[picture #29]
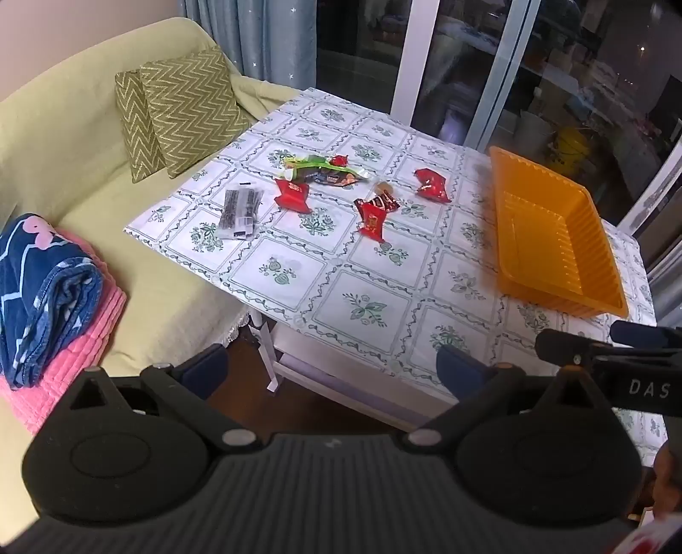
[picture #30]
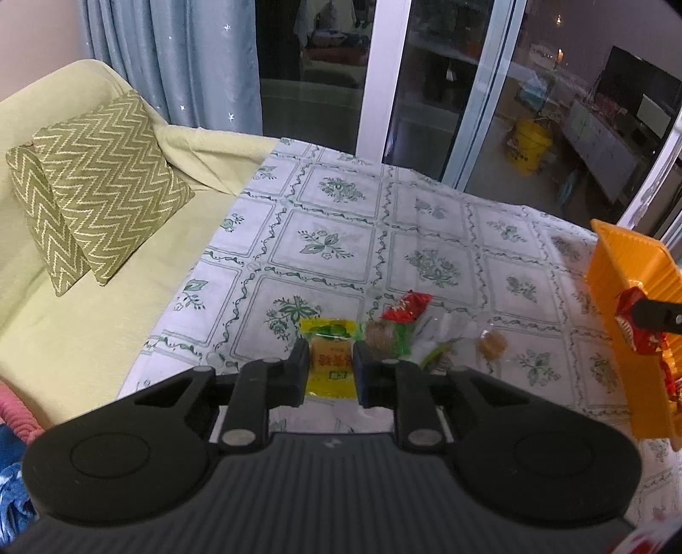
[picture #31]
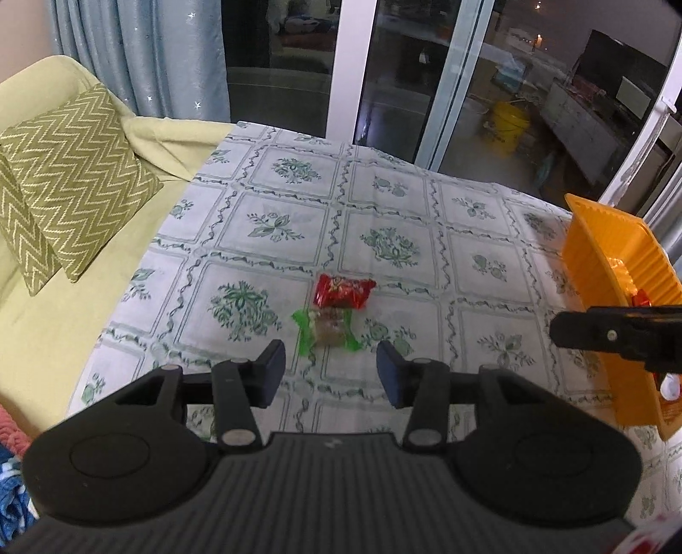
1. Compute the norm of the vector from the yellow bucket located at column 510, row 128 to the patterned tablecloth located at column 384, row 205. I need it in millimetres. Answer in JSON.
{"estimate_mm": 2301}
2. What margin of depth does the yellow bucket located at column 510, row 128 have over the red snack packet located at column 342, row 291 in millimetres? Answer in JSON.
{"estimate_mm": 1725}
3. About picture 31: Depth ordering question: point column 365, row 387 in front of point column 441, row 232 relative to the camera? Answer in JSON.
{"estimate": true}
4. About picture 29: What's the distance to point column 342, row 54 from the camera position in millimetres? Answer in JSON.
{"estimate_mm": 1288}
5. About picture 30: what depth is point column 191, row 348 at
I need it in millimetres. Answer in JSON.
{"estimate_mm": 212}
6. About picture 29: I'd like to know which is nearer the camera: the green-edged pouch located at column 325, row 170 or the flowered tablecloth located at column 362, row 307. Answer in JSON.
{"estimate": "flowered tablecloth"}
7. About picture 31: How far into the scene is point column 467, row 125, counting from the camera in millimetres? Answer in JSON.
{"estimate_mm": 2076}
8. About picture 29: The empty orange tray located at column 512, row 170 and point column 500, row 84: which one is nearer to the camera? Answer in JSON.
{"estimate": "empty orange tray located at column 512, row 170"}
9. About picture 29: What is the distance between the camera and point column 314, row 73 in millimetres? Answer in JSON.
{"estimate_mm": 1093}
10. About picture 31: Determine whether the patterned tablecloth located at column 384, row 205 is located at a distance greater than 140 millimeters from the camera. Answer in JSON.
{"estimate": true}
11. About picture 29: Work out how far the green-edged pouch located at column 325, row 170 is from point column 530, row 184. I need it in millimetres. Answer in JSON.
{"estimate_mm": 356}
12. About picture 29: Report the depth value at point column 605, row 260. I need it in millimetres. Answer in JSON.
{"estimate_mm": 345}
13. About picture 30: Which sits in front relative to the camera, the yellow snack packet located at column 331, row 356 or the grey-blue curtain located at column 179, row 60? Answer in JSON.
{"estimate": "yellow snack packet"}
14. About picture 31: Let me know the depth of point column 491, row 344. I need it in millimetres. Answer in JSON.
{"estimate_mm": 228}
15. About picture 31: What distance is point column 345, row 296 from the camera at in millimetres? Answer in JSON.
{"estimate_mm": 225}
